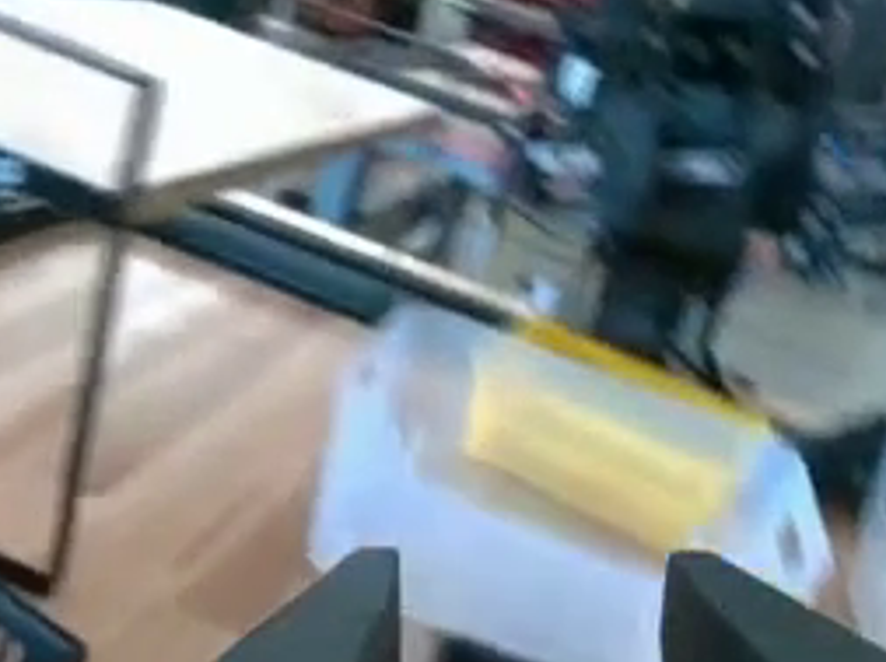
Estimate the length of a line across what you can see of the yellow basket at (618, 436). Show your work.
True size ≈ 14.1 cm
Edge pixels: (472, 366), (732, 496)
Size in pixels = √((732 − 472)² + (496 − 366)²) = 291 px
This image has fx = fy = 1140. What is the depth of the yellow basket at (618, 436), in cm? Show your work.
Depth = focal length × true size / size in pixels = 1140 × 14.1 / 291 = 55.2 cm
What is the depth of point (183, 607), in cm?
40.3
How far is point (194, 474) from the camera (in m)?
0.490
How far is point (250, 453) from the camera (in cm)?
52.7
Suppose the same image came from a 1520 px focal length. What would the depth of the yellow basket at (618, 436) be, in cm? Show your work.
Depth = focal length × true size / size in pixels = 1520 × 14.1 / 291 = 73.6 cm
